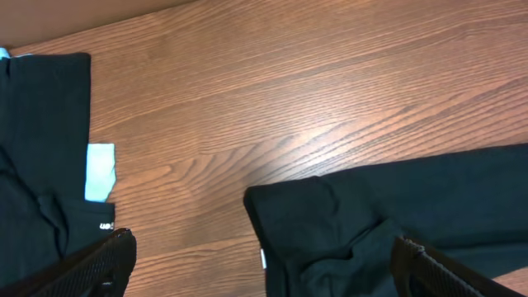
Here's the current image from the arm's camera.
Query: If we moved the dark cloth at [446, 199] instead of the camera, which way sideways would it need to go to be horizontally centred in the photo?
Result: Left.
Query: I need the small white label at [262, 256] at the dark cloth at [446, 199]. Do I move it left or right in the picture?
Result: Right.
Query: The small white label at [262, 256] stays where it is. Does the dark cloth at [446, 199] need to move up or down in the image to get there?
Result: Down.
